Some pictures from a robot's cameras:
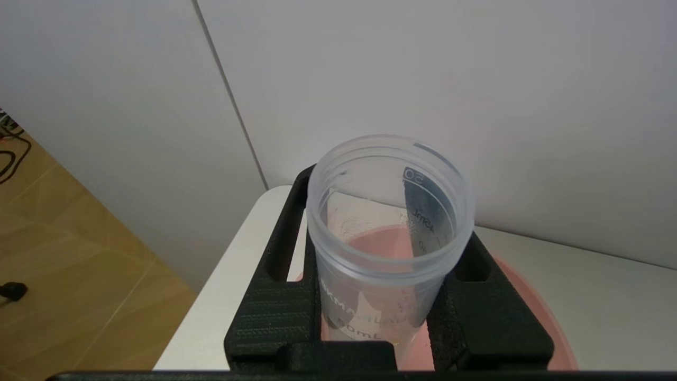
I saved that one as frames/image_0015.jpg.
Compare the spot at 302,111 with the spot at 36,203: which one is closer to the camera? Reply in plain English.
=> The closer one is the spot at 302,111.
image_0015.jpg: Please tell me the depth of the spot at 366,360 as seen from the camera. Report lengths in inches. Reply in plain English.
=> The depth is 2.4 inches.
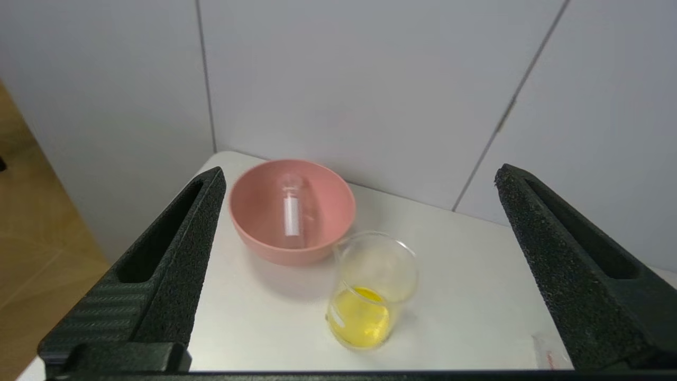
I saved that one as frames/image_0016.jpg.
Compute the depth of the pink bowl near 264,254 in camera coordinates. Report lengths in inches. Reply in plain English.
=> Approximately 15.5 inches.
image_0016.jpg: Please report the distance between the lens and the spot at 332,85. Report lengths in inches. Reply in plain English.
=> I'd say 17.6 inches.
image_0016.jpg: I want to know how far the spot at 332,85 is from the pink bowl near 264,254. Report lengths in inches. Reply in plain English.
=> The distance is about 9.1 inches.
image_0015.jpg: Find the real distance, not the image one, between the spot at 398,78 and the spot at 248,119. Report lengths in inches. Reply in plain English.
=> ~5.6 inches
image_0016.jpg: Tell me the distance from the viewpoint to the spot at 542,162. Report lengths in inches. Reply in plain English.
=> Its depth is about 17.4 inches.
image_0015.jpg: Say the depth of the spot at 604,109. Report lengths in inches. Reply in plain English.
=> The spot at 604,109 sits about 7.4 inches away.
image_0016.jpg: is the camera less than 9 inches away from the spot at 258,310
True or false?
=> false
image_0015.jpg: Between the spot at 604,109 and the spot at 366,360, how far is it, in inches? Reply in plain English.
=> Approximately 8.1 inches.
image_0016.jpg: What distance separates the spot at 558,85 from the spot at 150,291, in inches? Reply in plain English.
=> The distance is about 17.5 inches.
